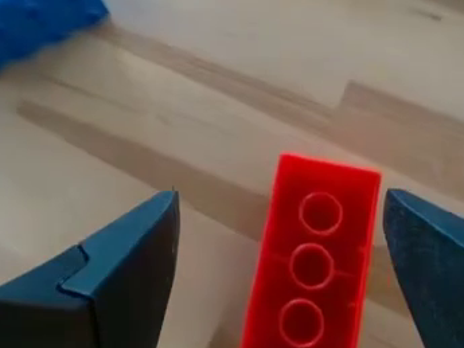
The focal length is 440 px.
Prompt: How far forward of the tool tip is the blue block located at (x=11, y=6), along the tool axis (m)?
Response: Something like 0.068 metres.

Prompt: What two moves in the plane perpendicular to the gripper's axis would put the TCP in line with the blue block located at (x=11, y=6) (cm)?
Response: Aligning the claw with the blue block located at (x=11, y=6) in gripper coordinates takes 9.7 centimetres to the left and 4.4 centimetres up.

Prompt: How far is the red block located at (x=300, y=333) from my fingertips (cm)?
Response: The fingertips are 4.1 centimetres from the red block located at (x=300, y=333).

